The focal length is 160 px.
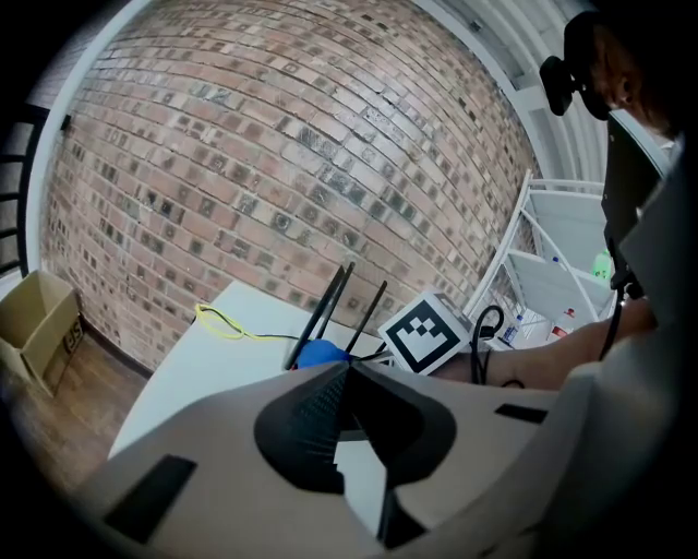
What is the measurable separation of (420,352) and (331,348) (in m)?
0.154

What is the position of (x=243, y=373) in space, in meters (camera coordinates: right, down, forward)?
(-0.166, 0.157, 0.215)

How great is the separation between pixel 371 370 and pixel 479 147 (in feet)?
3.174

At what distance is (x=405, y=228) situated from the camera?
537mm

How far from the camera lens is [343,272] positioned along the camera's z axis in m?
0.243

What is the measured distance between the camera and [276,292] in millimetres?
489

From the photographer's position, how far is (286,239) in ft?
1.478

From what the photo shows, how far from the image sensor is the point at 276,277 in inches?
18.74

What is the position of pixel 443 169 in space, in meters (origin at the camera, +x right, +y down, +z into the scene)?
(0.360, -0.399, 0.504)

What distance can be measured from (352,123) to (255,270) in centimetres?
52.8

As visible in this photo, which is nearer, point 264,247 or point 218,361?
point 218,361

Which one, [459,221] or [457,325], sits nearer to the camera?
[457,325]

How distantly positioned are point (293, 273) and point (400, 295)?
402 mm

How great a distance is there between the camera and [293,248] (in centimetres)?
46.4

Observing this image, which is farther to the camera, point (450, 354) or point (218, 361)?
point (218, 361)

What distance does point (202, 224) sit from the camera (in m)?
0.368

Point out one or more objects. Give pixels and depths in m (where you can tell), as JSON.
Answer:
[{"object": "cloth", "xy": [320, 353], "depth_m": 0.246}, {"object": "antennas", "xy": [324, 310]}]

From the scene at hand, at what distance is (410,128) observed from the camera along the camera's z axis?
429 mm
